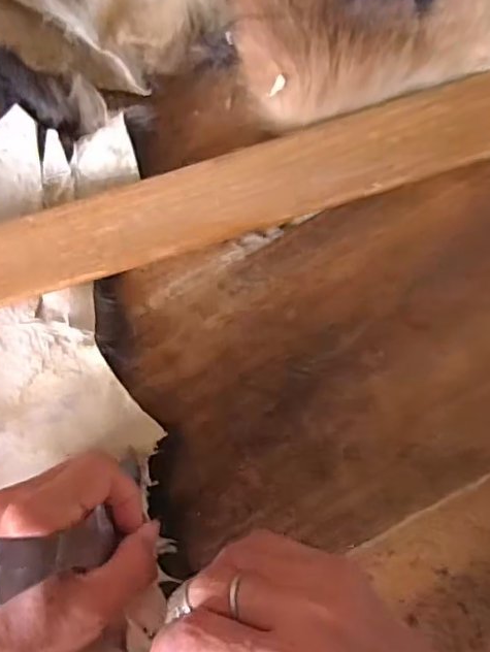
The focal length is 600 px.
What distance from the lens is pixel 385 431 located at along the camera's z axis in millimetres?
341

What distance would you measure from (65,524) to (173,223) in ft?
0.578

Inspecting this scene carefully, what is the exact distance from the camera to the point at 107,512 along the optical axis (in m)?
0.284

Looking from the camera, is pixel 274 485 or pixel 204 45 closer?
pixel 274 485

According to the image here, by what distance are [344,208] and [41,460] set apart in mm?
228

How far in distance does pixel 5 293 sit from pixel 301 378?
0.174m

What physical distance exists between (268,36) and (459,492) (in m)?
0.269

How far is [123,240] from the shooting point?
0.337 meters

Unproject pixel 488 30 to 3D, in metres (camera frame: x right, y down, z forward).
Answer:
(0.128, -0.158, 0.366)

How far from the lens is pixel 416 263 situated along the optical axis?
360mm

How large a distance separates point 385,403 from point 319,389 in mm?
36

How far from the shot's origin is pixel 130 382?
1.117 ft

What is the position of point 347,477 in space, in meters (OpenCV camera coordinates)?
(0.055, 0.085, 0.337)

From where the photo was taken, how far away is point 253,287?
14.13 inches

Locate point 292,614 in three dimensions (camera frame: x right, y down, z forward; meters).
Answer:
(0.017, 0.108, 0.217)

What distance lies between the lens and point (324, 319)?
0.355m

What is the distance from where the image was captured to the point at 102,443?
0.327 m

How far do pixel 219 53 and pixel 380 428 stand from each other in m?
0.239

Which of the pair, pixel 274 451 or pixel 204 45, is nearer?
pixel 274 451

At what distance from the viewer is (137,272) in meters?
0.358
